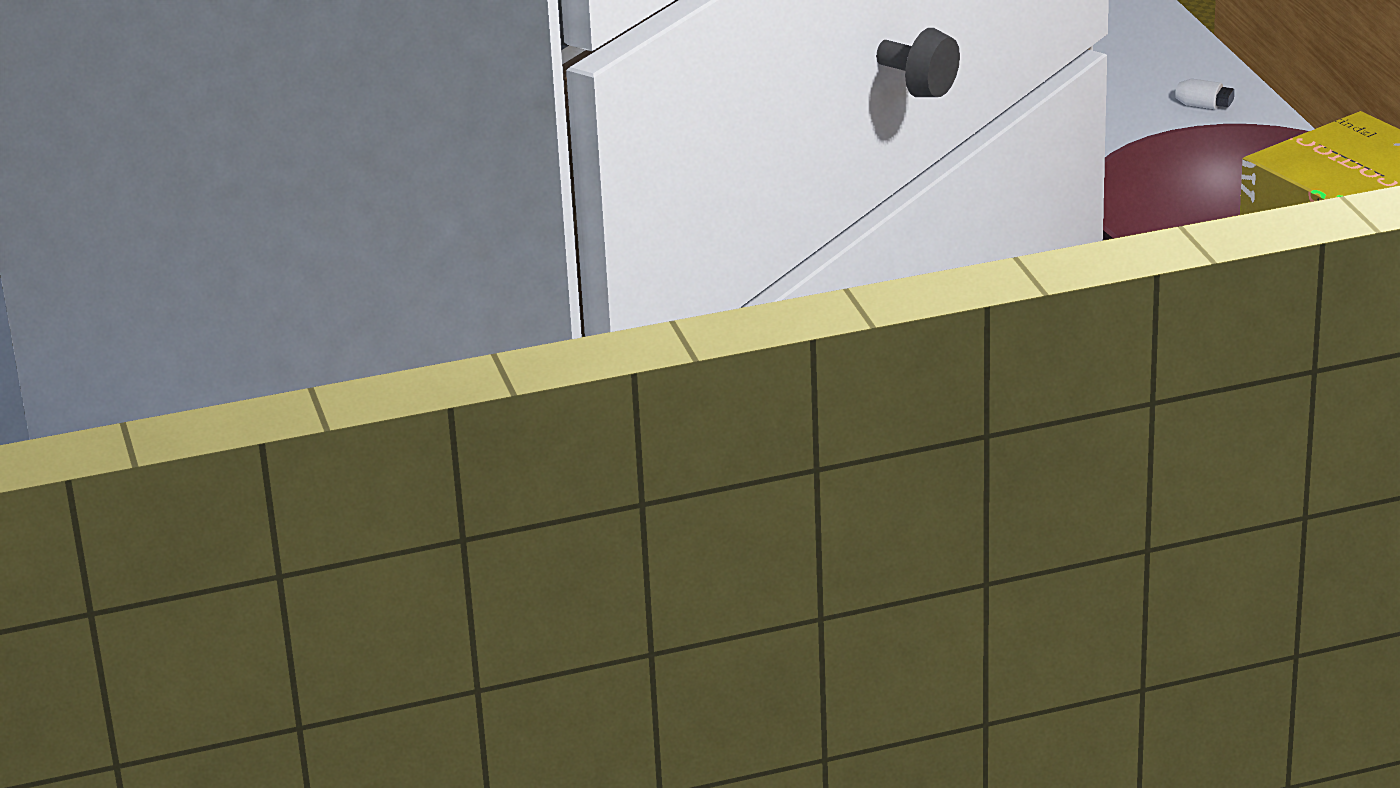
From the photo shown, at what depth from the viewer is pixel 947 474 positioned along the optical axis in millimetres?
774

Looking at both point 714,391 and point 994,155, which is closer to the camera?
point 714,391

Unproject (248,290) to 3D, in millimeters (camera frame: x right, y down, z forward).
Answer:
(-176, -40, 1259)

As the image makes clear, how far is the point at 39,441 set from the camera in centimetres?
72.0

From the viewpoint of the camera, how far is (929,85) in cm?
124.8

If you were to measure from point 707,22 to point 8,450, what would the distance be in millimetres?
490

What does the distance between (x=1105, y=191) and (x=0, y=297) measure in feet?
1.758

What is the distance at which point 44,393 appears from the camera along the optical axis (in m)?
1.370

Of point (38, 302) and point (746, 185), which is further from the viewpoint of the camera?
point (38, 302)

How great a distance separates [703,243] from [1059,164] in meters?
0.278

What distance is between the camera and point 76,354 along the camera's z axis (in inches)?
52.92

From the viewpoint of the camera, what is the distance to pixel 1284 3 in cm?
225.1

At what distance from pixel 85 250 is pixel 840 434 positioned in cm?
62.1

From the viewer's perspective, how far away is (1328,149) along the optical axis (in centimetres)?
129.1

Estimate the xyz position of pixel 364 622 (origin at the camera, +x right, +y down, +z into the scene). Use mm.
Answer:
(-77, 53, 746)

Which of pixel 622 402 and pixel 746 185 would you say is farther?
pixel 746 185

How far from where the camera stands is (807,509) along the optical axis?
767 mm
